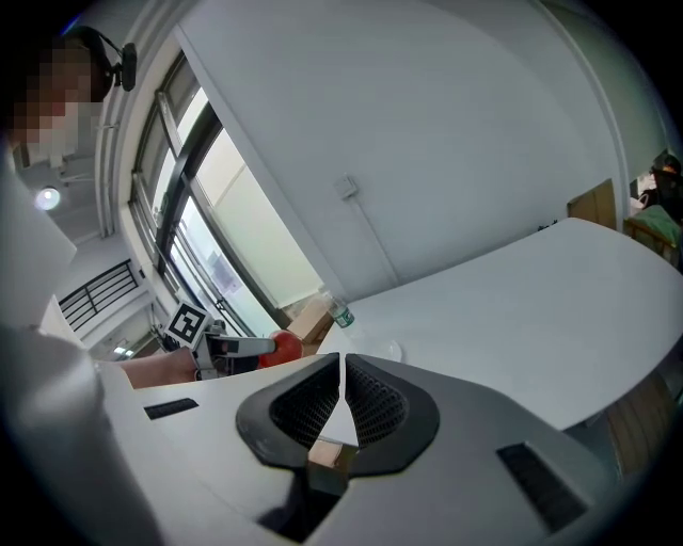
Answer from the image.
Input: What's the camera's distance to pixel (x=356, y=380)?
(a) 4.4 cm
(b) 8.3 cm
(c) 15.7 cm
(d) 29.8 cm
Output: b
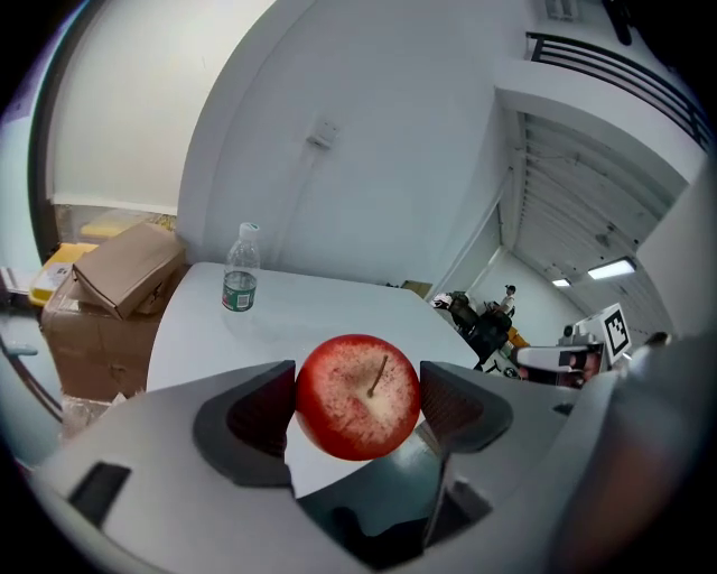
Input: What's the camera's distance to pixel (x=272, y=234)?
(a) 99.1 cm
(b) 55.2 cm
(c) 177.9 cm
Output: b
